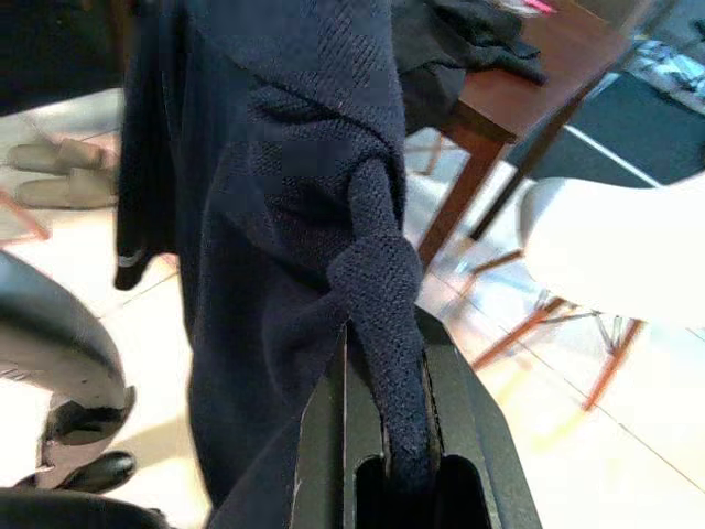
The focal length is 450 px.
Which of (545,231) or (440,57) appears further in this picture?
(545,231)

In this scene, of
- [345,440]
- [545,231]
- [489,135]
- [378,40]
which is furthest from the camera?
[545,231]

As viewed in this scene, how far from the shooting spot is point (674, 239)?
3.164 feet

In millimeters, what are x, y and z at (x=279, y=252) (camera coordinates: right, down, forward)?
(-20, -2, 120)

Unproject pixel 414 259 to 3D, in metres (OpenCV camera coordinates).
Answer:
(0.011, 0.000, 0.081)

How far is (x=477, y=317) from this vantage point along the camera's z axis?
123.4 cm

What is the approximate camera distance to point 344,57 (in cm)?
9.0

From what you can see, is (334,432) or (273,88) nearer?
(334,432)

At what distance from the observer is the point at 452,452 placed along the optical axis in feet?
0.209

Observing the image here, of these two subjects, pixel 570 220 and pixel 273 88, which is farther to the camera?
pixel 570 220

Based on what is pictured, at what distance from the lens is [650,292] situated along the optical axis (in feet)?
2.855

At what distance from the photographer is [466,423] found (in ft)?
0.220

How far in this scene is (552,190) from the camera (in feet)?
3.357

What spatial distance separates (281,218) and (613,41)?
3.549 feet

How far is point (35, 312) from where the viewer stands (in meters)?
0.322

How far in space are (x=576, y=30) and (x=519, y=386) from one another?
82.1cm

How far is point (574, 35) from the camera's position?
0.900 m

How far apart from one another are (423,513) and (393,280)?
1.43 inches

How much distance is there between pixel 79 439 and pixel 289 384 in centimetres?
46.8

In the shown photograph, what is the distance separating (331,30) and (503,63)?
2.216 ft

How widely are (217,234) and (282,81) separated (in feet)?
0.187

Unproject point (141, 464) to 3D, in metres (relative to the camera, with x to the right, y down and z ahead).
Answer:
(-0.399, 0.387, 0.847)

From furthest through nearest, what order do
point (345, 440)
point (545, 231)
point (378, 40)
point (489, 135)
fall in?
point (545, 231)
point (489, 135)
point (378, 40)
point (345, 440)
